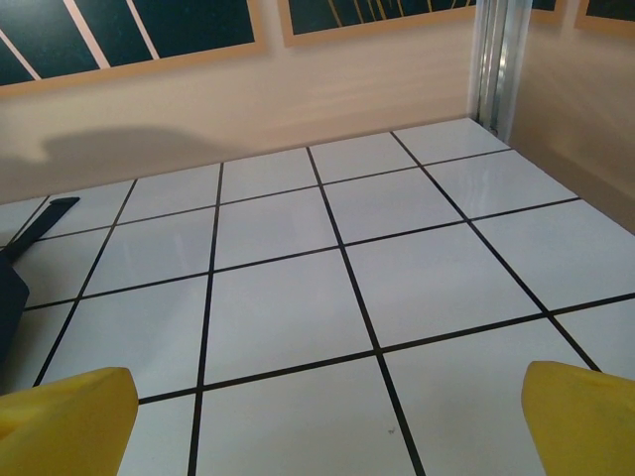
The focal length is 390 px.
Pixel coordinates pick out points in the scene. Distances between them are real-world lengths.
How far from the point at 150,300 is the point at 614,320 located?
0.289m

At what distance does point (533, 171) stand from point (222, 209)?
0.285 metres

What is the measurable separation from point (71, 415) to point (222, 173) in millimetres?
378

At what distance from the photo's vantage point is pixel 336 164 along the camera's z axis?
412 mm

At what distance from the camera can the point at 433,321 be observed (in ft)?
0.754

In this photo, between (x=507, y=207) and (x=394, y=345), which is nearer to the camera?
(x=394, y=345)

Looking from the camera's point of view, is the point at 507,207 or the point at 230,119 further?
the point at 230,119

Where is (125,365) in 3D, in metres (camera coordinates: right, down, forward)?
(-0.115, 0.074, 0.233)

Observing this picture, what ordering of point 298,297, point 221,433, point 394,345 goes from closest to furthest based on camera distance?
point 221,433
point 394,345
point 298,297

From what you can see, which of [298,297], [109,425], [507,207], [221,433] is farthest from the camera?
[507,207]

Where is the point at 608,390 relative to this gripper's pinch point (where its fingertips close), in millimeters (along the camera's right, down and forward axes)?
(53, -7, -20)

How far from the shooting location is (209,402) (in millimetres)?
206

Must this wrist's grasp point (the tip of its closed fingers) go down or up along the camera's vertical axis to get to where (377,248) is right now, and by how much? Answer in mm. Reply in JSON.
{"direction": "up", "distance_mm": 30}

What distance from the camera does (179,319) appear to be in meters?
0.258

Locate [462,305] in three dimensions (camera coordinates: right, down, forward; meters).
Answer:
(0.088, 0.039, 0.237)

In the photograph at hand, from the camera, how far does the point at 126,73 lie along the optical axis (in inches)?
16.65

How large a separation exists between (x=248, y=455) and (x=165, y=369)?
0.253 feet

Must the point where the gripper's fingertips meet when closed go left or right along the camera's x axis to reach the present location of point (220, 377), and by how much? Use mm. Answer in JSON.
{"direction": "left", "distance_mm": 56}

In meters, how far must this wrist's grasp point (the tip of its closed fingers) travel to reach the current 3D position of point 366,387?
0.118

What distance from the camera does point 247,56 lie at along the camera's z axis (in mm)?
430

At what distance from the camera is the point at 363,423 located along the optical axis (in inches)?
7.33

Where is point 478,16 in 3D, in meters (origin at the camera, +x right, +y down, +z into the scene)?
(0.183, -0.256, 0.440)

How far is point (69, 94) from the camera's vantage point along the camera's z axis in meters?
0.425

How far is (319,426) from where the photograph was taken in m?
0.188

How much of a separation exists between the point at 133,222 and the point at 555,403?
0.368m

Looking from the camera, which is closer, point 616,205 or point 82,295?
point 82,295

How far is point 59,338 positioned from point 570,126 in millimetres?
473
